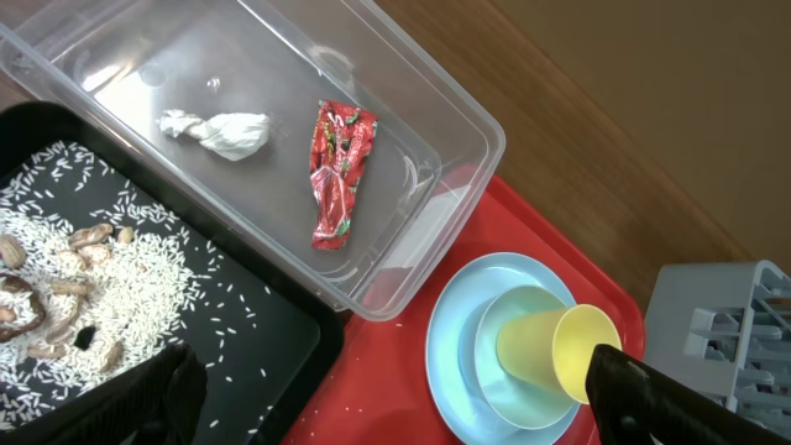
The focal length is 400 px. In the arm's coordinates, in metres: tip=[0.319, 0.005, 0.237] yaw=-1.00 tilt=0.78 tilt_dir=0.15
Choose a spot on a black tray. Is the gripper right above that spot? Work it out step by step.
Black tray: at (292, 346)
Where the gripper would land: (277, 334)
Offset right in the image ≈ 0.012 m
Offset up in the image ≈ -0.009 m
Image right, in the arm's axes = (cos(yaw), sin(yaw)) = (cos(-1.00), sin(-1.00)) = (0.540, -0.841)
Image up, in the arm's axes = (-sin(yaw), cos(yaw)) = (0.841, 0.540)
Move = offset right * image right + offset up * image up = 0.012 * (0.540, -0.841) + (-0.009) * (0.841, 0.540) = (-0.001, -0.015) m
New position = tip + move = (0.319, 0.005) + (-0.001, -0.015) = (0.318, -0.010) m
Length of the move = sqrt((-0.001)^2 + (-0.015)^2) = 0.015 m
Lined up (within 0.02 m)? 0.015 < 0.02, so yes
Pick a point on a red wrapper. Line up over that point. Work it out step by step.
Red wrapper: at (344, 131)
Where the gripper would land: (277, 334)
Offset right in the image ≈ 0.043 m
Offset up in the image ≈ 0.177 m
Image right, in the arm's axes = (cos(yaw), sin(yaw)) = (cos(-1.00), sin(-1.00)) = (0.540, -0.841)
Image up, in the arm's axes = (-sin(yaw), cos(yaw)) = (0.841, 0.540)
Move = offset right * image right + offset up * image up = 0.043 * (0.540, -0.841) + 0.177 * (0.841, 0.540) = (0.172, 0.059) m
New position = tip + move = (0.319, 0.005) + (0.172, 0.059) = (0.491, 0.064) m
Length of the move = sqrt(0.172^2 + 0.059^2) = 0.182 m
Lined up before the move (within 0.02 m)? 0.182 >= 0.02, so no
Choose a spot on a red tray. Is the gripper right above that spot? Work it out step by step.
Red tray: at (372, 407)
Where the gripper would land: (277, 334)
Offset right in the image ≈ 0.081 m
Offset up in the image ≈ -0.059 m
Image right, in the arm's axes = (cos(yaw), sin(yaw)) = (cos(-1.00), sin(-1.00)) = (0.540, -0.841)
Image up, in the arm's axes = (-sin(yaw), cos(yaw)) = (0.841, 0.540)
Move = offset right * image right + offset up * image up = 0.081 * (0.540, -0.841) + (-0.059) * (0.841, 0.540) = (-0.006, -0.100) m
New position = tip + move = (0.319, 0.005) + (-0.006, -0.100) = (0.313, -0.095) m
Length of the move = sqrt((-0.006)^2 + (-0.100)^2) = 0.100 m
Lined up (within 0.02 m)? 0.100 >= 0.02, so no
